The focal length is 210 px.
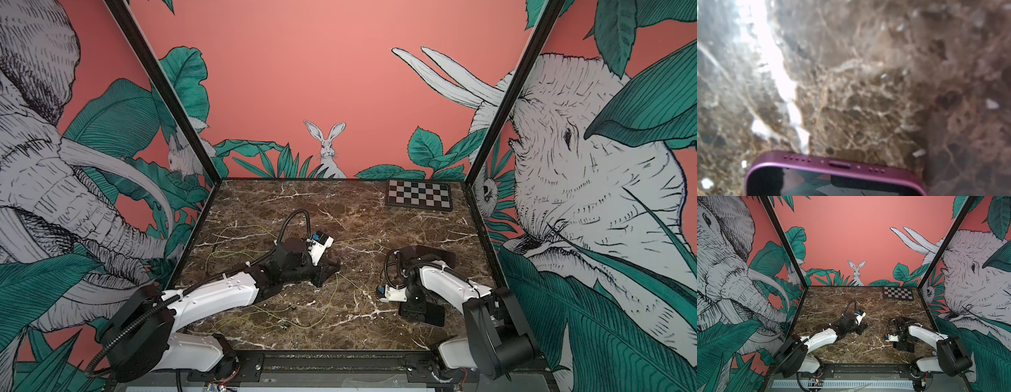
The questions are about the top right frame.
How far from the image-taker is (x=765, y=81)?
0.221ft

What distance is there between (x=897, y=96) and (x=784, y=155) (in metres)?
0.046

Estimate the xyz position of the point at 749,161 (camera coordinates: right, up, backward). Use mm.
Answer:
(-43, -24, -79)

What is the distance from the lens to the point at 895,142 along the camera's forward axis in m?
0.078

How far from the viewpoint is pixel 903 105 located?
7.3cm

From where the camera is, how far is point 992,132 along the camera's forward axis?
7.8 centimetres

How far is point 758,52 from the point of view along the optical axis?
0.064 meters

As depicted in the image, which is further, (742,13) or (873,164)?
(873,164)

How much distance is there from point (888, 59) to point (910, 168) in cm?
4.1

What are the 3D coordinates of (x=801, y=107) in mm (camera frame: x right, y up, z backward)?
(-19, -3, -71)

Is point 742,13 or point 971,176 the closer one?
point 742,13

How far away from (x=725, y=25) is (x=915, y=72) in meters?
0.060

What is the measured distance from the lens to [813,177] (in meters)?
0.076

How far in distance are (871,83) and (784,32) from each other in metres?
0.031

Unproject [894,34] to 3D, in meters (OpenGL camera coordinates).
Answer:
(0.011, 0.017, -0.064)

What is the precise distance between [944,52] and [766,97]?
5.8 centimetres

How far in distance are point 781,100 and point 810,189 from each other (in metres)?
0.034

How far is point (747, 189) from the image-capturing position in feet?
0.256

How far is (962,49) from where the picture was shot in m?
0.067

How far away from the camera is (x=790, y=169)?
75mm
